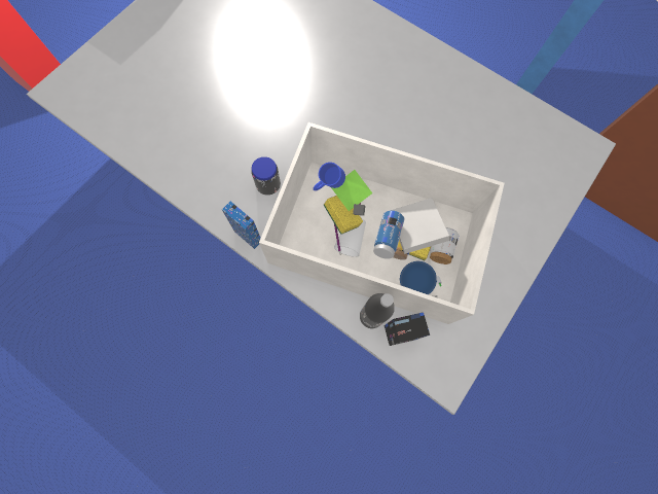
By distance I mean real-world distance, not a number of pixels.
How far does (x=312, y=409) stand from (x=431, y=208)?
3.468ft

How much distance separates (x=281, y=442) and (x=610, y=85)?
2556mm

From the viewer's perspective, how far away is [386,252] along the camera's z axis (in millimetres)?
1140

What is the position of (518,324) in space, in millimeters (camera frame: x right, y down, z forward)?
(882, 361, 1919)

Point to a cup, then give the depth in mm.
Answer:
[352,241], 1271 mm

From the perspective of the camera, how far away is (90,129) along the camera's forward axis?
4.770 feet

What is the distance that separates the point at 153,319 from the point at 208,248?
0.403 meters

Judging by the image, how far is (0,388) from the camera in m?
1.777

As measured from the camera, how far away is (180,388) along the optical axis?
5.896ft

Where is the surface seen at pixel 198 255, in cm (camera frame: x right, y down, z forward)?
(-62.2, 4.2, 197.4)

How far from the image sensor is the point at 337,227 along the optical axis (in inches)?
49.49

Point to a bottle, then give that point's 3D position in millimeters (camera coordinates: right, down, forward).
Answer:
[377, 310], at (126, 163, 1066)

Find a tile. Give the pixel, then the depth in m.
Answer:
[353, 190], 1.247 m

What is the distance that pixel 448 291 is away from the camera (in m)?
1.315

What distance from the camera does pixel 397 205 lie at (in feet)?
4.586

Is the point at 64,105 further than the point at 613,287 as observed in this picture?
No

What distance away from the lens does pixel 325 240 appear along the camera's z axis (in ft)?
4.443

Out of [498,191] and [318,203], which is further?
[318,203]

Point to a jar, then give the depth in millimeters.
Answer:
(389, 235), 1142 millimeters

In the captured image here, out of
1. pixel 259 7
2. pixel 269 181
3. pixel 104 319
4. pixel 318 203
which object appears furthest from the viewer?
pixel 104 319

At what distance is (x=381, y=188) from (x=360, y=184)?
191 millimetres
